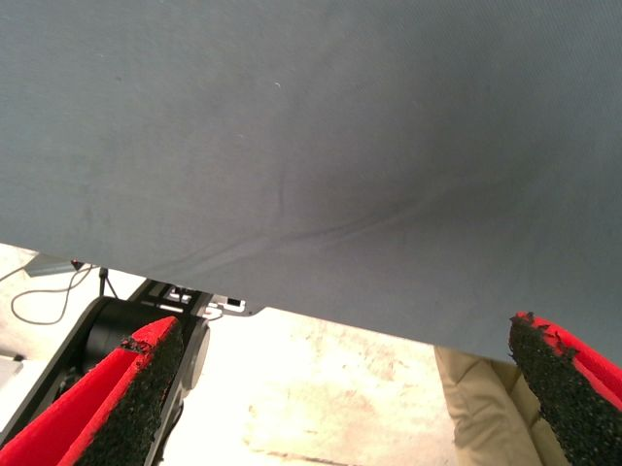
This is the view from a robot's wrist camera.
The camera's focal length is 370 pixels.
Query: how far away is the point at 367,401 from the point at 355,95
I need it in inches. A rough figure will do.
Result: 75 in
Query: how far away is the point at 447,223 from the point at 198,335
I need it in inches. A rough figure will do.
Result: 19 in
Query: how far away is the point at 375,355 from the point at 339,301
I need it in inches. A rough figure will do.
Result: 59 in
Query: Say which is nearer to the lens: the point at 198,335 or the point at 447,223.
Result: the point at 447,223
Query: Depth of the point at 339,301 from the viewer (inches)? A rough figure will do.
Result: 11 in
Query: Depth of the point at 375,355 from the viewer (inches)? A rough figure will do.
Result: 65 in
